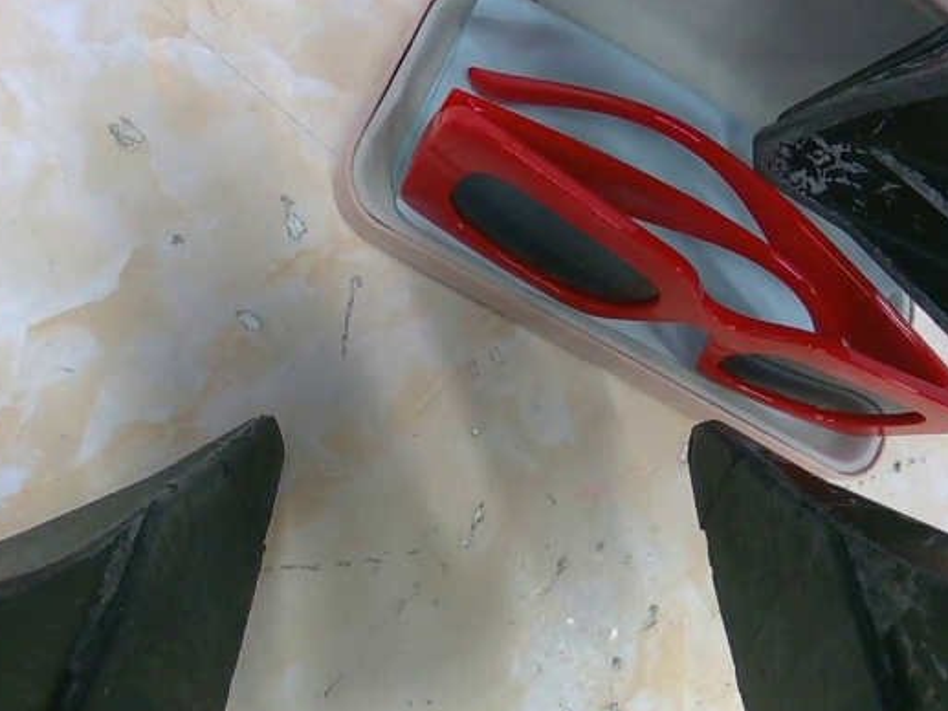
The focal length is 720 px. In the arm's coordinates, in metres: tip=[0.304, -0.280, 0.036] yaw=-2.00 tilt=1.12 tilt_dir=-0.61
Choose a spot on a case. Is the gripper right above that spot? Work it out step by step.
Case: at (750, 6)
Where the gripper would land: (455, 446)
Gap right in the picture ≈ 0.044 m
Gap up in the picture ≈ 0.085 m
Picture right, in the arm's axes = (cos(yaw), sin(yaw)) = (cos(-2.00), sin(-2.00)) = (-0.416, -0.909)
Picture up, in the arm's axes = (-sin(yaw), cos(yaw)) = (0.909, -0.416)
Move = gap right × picture right + gap up × picture up = 0.044 × (-0.416, -0.909) + 0.085 × (0.909, -0.416) = (0.059, -0.075) m
Goal = tip + move = (0.304, -0.280) + (0.059, -0.075) = (0.363, -0.355) m
Distance to move = √(0.059² + (-0.075)²) = 0.095 m
Lined up (within 0.02 m)? 0.095 ≥ 0.02, so no
